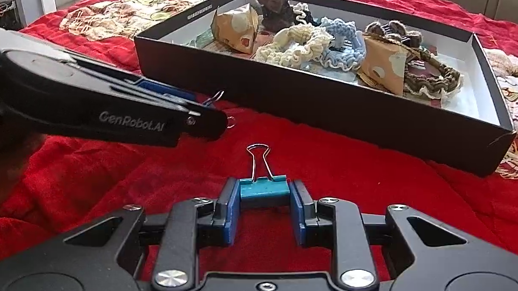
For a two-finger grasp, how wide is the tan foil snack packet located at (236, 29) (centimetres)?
4.6 centimetres
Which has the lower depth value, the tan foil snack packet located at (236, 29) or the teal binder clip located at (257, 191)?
The teal binder clip is closer.
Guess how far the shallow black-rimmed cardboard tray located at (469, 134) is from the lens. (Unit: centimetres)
17.8 centimetres.
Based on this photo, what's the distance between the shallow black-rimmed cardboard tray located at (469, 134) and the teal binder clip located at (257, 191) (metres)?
Somewhere around 0.147 metres.
